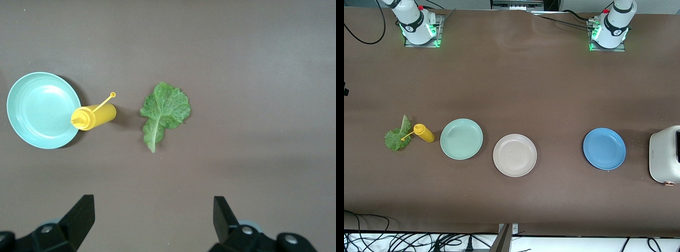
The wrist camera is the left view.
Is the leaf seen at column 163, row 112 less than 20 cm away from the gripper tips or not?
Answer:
no
